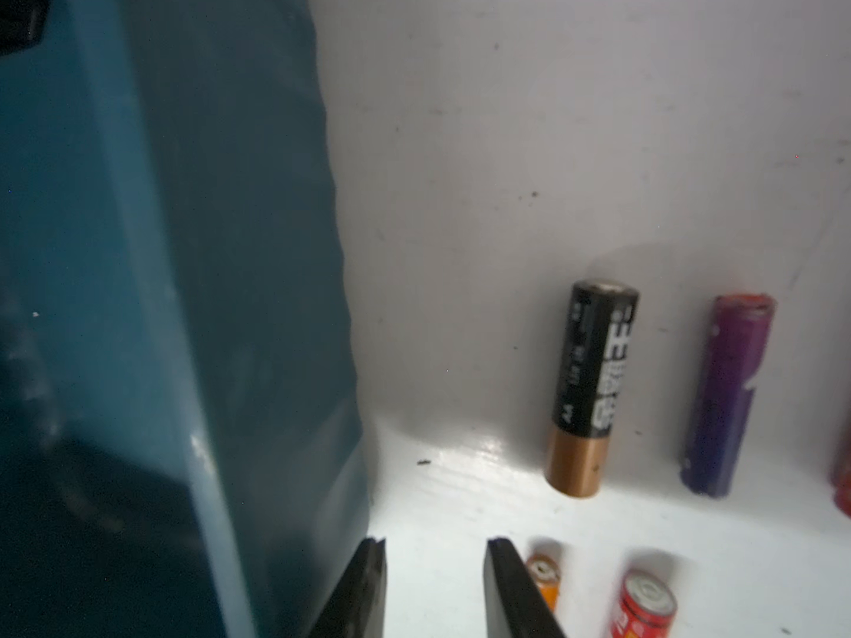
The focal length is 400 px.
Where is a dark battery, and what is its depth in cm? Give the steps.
Pixel: (603, 303)
Edge pixels: (569, 494), (607, 282)
Size in pixels = √((607 − 569)² + (494 − 282)²) = 215 px
Physical size ≈ 4.7 cm
Distance from the camera = focal length × physical size ÷ size in pixels = 400 × 4.7 ÷ 215 = 8.7 cm
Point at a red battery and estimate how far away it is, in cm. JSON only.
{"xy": [646, 612], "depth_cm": 10.1}
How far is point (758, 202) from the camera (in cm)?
8.0
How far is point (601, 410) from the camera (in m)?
0.088
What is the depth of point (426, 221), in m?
0.098
